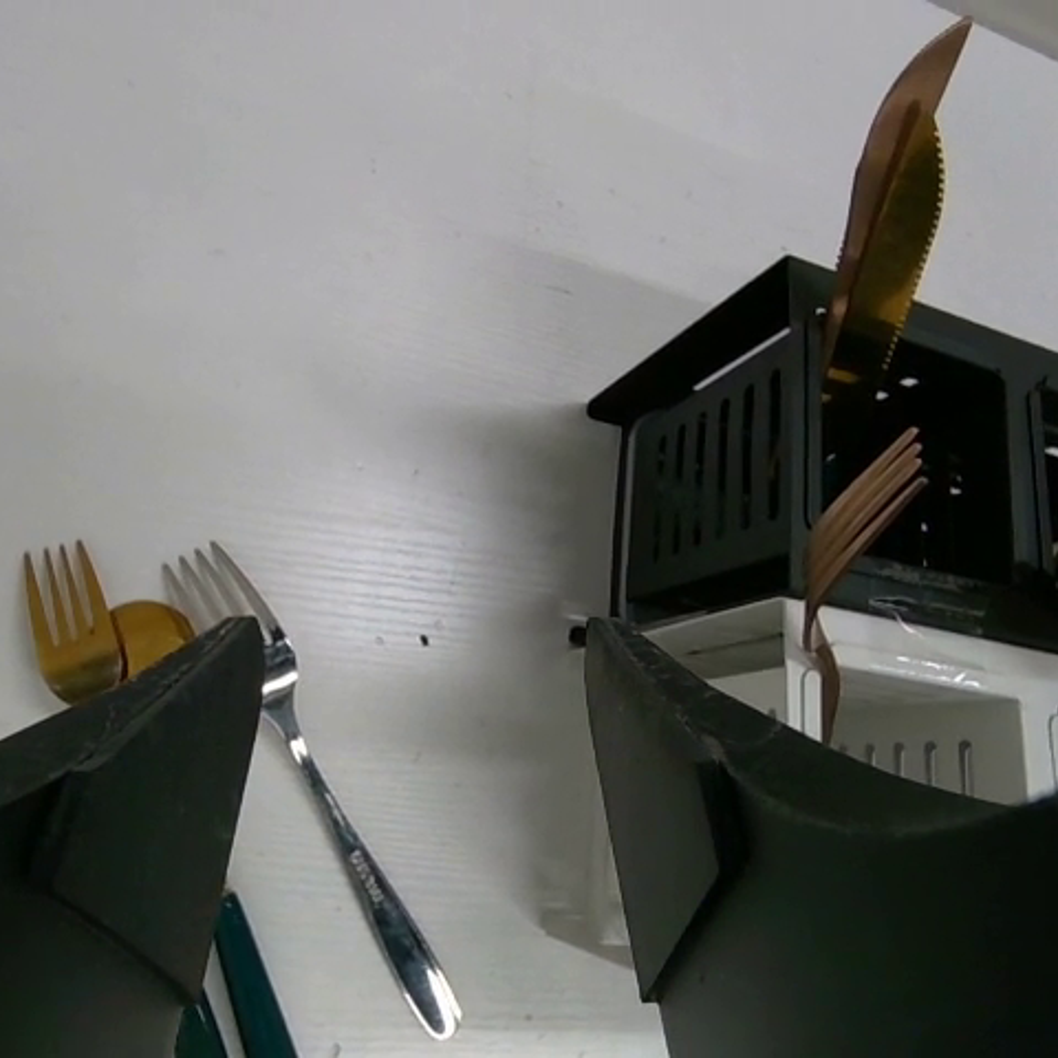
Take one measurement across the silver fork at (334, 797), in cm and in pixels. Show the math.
Physical span ~ 18.8 cm
Edge pixels: (194, 552), (459, 1015)
Apparent span = sqrt((459 - 194)**2 + (1015 - 552)**2) = 533 px
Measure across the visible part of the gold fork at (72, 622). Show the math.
Physical span ~ 2.4 cm
Edge pixels: (31, 633), (108, 614)
Apparent span = sqrt((108 - 31)**2 + (633 - 614)**2) = 79 px
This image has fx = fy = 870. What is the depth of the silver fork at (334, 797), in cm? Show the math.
Depth = focal length * physical span / apparent span = 870 * 18.8 / 533 = 30.7 cm
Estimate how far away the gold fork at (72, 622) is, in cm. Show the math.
Depth = focal length * physical span / apparent span = 870 * 2.4 / 79 = 26.4 cm
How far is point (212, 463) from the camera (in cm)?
31.5
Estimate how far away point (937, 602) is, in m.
0.247
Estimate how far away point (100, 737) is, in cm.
9.2
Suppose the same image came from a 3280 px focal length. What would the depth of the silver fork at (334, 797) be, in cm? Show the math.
Depth = focal length * physical span / apparent span = 3280 * 18.8 / 533 = 115.7 cm
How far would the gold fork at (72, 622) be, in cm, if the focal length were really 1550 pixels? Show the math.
Depth = focal length * physical span / apparent span = 1550 * 2.4 / 79 = 47.1 cm
